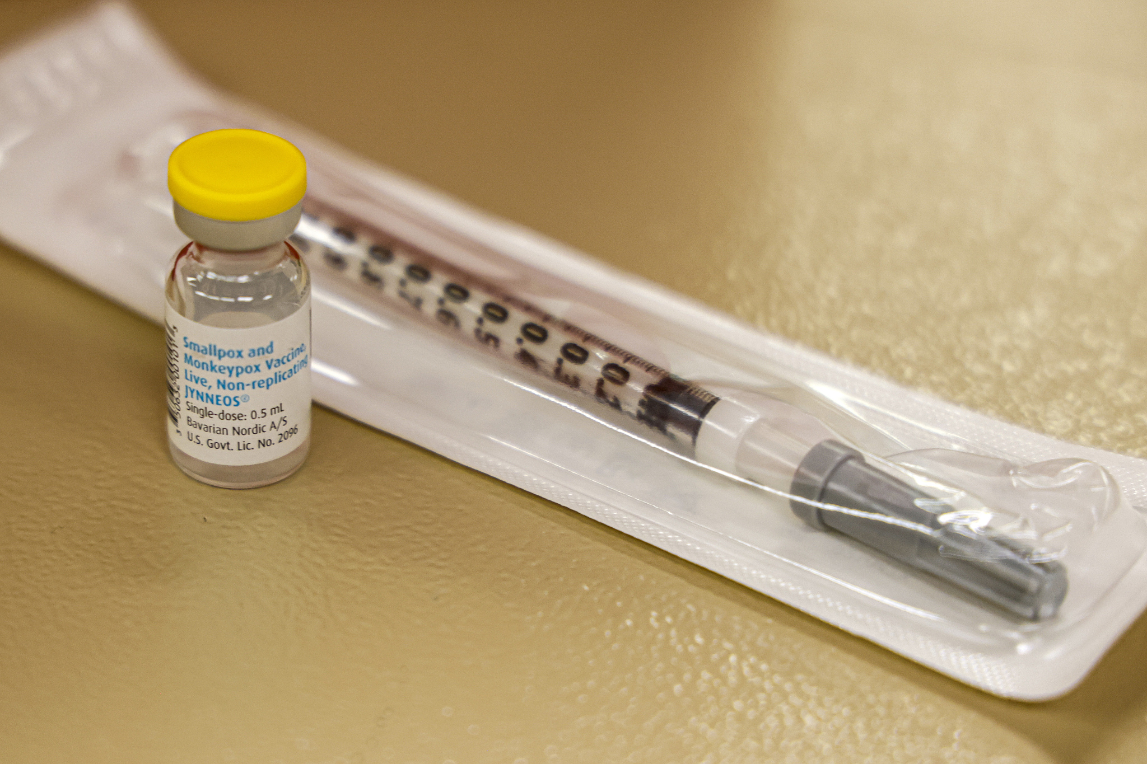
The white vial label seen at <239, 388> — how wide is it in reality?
1.7 cm.
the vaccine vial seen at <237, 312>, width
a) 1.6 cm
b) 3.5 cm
a
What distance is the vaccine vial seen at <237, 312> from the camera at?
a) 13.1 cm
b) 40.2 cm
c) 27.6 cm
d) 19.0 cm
d
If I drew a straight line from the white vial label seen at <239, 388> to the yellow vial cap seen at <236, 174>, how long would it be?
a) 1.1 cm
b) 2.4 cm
b
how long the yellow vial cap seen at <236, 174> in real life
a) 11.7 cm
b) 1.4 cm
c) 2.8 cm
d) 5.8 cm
b
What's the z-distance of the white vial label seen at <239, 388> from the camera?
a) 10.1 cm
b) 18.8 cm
b
